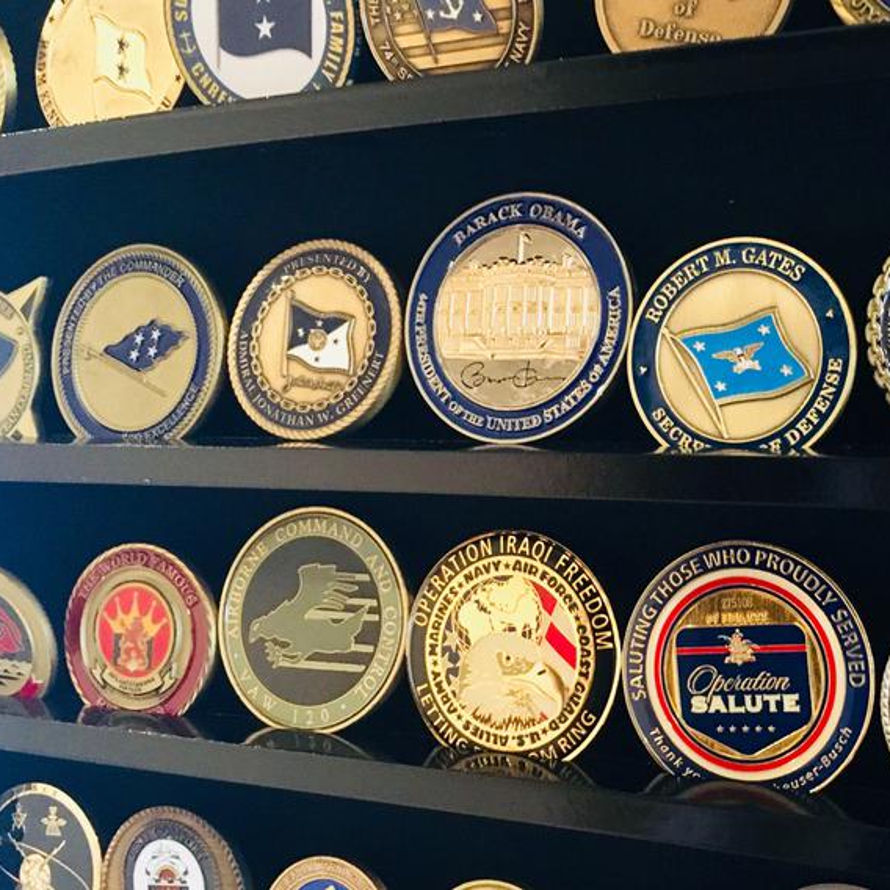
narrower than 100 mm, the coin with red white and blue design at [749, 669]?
yes
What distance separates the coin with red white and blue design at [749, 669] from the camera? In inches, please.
10 in
